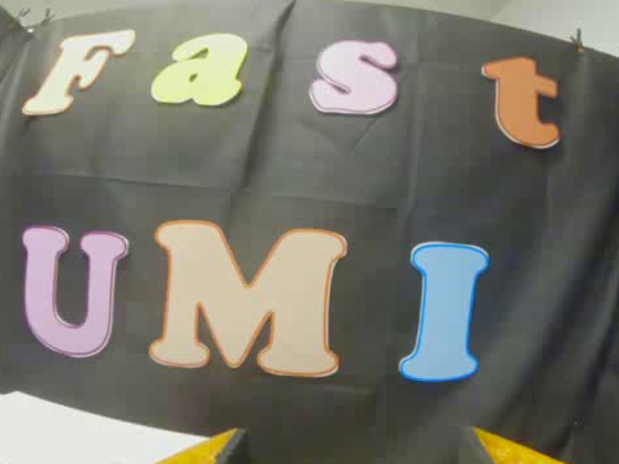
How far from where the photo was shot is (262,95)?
0.86m

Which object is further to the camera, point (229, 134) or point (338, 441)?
point (229, 134)

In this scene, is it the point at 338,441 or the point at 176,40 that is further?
the point at 176,40

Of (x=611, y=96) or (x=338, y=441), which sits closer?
(x=338, y=441)

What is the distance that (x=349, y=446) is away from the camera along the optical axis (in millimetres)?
717

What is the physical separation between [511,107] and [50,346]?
3.922 ft

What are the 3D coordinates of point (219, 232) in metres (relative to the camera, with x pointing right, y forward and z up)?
(-0.176, 0.798, 0.001)

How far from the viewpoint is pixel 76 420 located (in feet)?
1.68

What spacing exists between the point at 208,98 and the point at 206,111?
40 mm

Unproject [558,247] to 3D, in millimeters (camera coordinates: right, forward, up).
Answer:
(544, 798, -32)

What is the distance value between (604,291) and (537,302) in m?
0.20

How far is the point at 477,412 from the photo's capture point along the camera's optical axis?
2.406 ft

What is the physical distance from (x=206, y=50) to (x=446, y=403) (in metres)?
1.04

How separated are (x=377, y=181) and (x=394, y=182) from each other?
3.5cm

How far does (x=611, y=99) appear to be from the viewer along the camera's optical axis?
2.838 feet

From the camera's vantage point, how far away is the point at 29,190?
2.557 feet

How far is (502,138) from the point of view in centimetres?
85.0

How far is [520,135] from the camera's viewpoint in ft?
2.76

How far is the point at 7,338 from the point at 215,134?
2.244 feet

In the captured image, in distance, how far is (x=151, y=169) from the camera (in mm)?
825

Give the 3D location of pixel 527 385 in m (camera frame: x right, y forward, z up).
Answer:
(0.459, 0.745, -0.370)
